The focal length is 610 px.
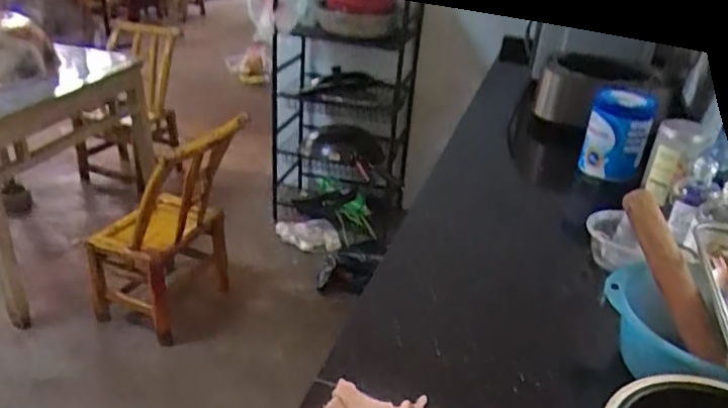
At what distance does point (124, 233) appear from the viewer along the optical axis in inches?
77.96

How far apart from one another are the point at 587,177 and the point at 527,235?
0.33m

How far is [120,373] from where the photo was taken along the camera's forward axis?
1693 millimetres

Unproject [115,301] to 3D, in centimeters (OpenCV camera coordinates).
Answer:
(-78.9, 31.0, 193.4)

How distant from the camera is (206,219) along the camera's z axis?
1.98 meters

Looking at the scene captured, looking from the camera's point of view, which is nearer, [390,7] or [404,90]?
[390,7]

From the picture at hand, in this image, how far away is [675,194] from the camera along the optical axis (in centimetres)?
105.2

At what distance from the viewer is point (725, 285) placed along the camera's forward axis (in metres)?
0.78

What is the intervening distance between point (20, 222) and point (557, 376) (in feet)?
7.61

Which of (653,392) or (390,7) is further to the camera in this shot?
(390,7)

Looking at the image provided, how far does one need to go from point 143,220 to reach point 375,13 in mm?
1032

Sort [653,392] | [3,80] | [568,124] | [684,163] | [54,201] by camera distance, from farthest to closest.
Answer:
1. [54,201]
2. [3,80]
3. [568,124]
4. [684,163]
5. [653,392]

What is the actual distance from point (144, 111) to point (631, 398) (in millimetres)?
2236

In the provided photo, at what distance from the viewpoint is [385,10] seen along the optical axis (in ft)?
6.80

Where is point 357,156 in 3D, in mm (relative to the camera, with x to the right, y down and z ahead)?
(-25, -183, 2319)

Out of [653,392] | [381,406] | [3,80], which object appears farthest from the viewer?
[3,80]

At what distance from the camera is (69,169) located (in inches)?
97.88

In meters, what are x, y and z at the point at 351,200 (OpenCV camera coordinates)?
(-0.052, -0.015, 2.517)

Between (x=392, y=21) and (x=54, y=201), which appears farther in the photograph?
(x=54, y=201)

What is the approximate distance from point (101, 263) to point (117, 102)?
699 mm

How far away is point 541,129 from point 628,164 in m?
0.29

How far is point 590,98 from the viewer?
1350 millimetres

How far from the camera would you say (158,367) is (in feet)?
5.60
